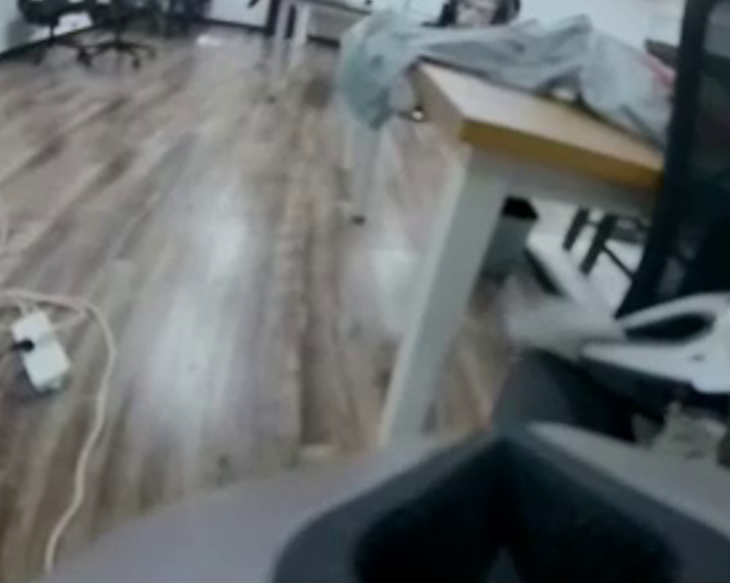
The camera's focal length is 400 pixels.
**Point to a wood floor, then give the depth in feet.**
[171, 187], 5.3 ft

